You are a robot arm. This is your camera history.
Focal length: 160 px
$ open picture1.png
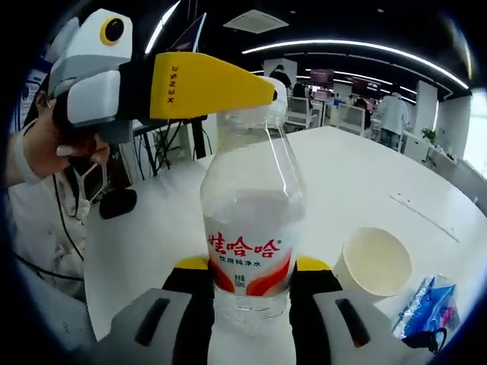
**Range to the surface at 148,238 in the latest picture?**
Around 7.7 inches

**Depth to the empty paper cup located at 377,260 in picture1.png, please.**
Around 4.0 inches

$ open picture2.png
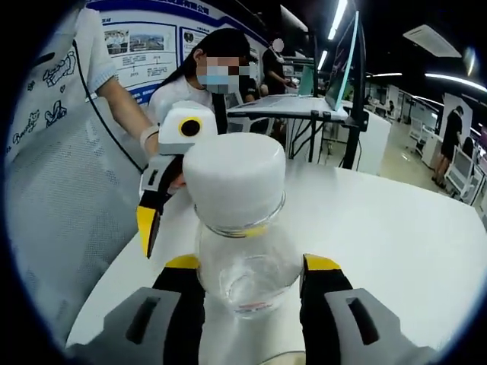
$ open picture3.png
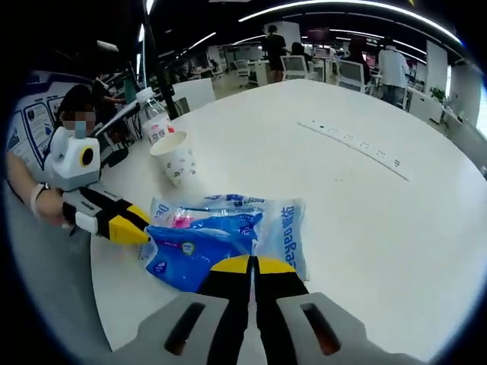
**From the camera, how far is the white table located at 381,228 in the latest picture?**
Around 6.1 inches

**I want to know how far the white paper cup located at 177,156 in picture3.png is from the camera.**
Around 8.6 inches

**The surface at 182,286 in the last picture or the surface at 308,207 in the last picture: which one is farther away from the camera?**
The surface at 308,207 in the last picture

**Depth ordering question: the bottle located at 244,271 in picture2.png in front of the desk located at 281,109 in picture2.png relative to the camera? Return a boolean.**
True

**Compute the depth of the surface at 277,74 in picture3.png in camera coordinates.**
Around 104.9 inches

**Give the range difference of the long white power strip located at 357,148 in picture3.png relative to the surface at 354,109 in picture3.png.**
Around -5.8 inches

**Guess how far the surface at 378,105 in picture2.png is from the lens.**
Around 133.6 inches

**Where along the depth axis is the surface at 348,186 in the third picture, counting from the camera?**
Around 8.4 inches

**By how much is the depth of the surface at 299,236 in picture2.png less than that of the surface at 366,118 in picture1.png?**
61.7 inches

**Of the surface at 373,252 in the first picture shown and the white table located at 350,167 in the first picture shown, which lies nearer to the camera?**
The surface at 373,252 in the first picture shown

